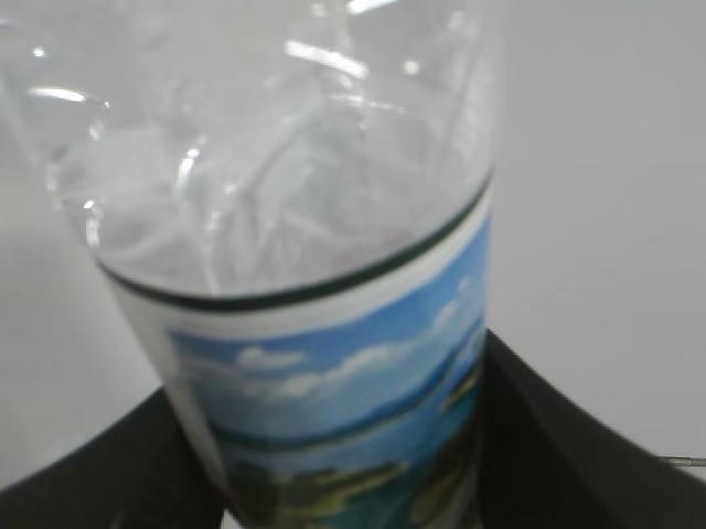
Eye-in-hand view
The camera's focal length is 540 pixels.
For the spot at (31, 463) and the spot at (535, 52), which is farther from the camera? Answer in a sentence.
Between the spot at (31, 463) and the spot at (535, 52), the one lying at greater depth is the spot at (535, 52).

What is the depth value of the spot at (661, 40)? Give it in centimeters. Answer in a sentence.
Along the camera's viewing axis, the spot at (661, 40) is 28 cm out.

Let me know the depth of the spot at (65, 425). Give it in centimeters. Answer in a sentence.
The photo places the spot at (65, 425) at a depth of 23 cm.

